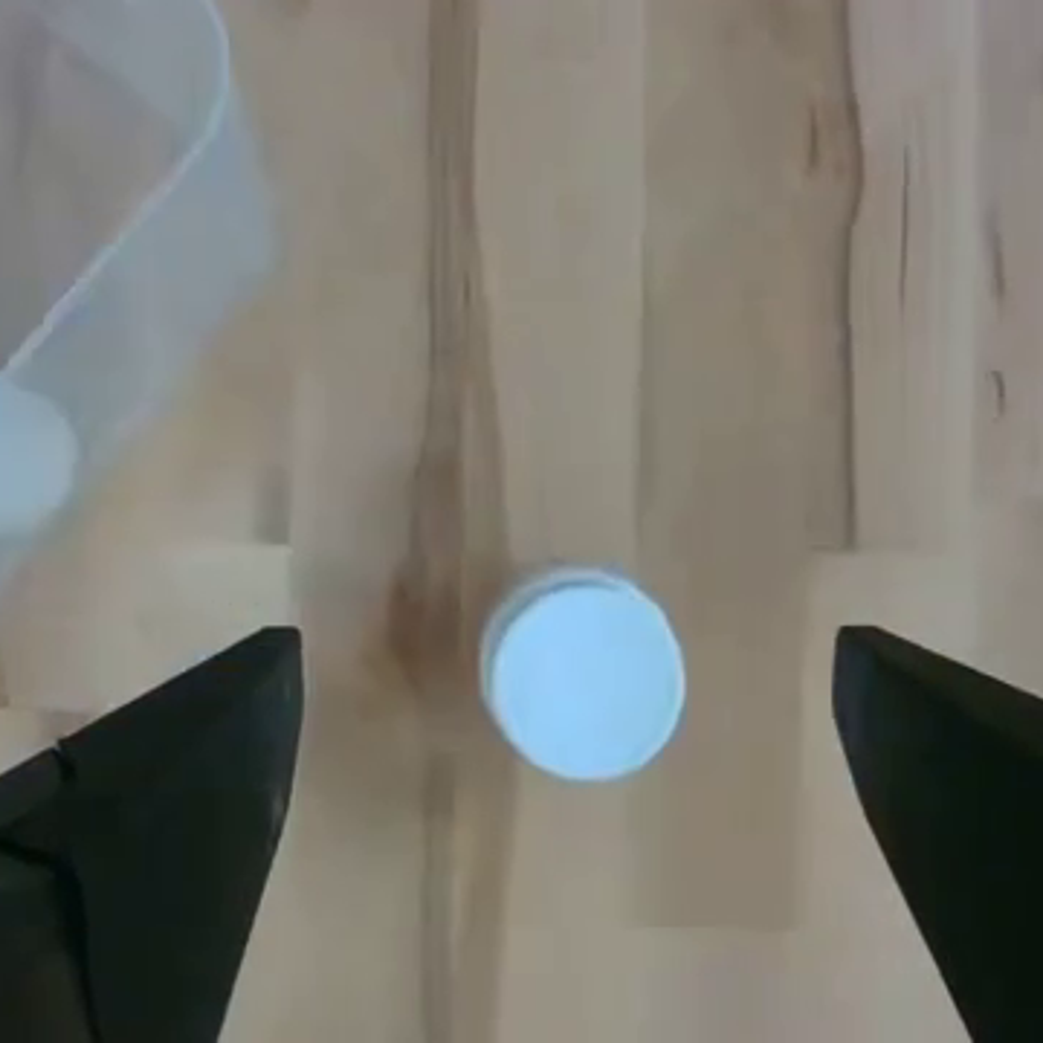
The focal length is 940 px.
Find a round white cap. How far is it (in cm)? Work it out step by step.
Pixel: (580, 670)
Edges: (583, 572), (583, 780)
Size in pixels = 780 - 572 = 208 px
Real size ≈ 3.8 cm
Distance = focal length × real size / size in pixels = 940 × 3.8 / 208 = 17.2 cm
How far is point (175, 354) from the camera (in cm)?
24.2
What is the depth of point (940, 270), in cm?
24.5
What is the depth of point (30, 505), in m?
0.222
